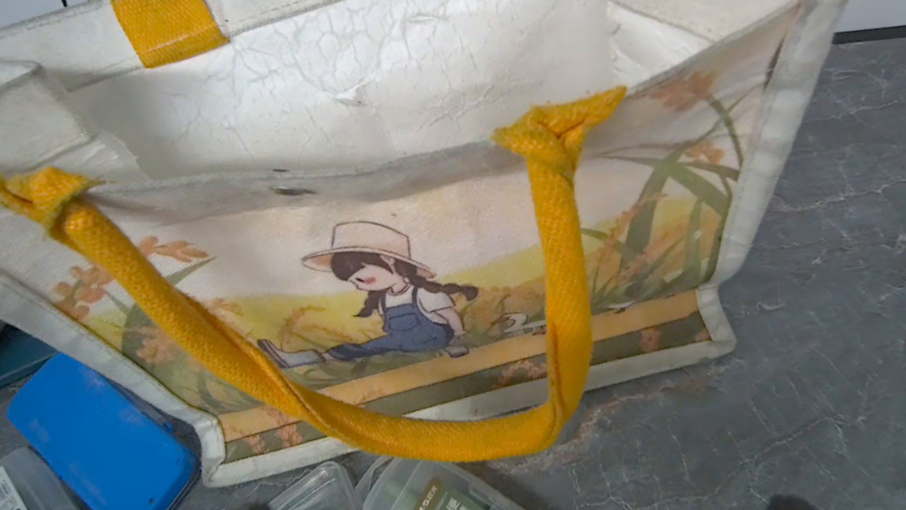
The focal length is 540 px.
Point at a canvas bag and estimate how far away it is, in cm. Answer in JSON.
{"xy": [238, 131], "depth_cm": 26.4}
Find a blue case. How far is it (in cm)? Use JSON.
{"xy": [113, 450], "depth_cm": 33.2}
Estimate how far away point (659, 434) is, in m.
0.293
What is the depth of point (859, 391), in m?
0.286
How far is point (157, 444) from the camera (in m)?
0.329
